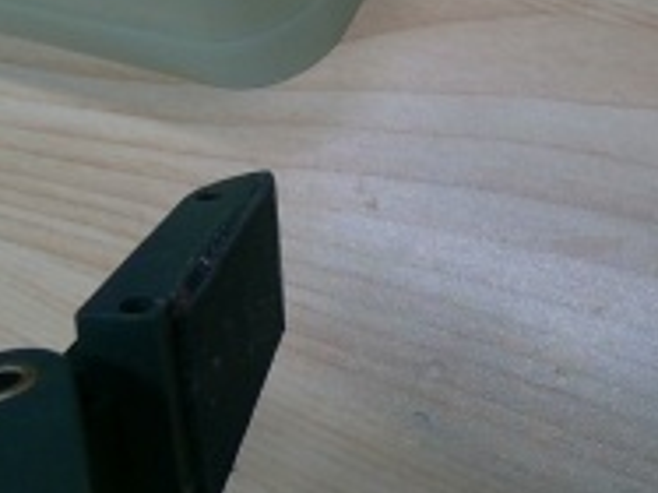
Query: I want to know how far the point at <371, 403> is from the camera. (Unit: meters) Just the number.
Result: 0.126
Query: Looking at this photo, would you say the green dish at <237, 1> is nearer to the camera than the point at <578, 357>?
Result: No.
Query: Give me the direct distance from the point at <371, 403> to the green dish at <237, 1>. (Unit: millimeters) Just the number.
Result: 78
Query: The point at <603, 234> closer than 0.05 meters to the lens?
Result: No.
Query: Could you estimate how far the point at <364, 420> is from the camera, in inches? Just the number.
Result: 4.9
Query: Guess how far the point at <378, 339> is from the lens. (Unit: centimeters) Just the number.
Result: 13.0
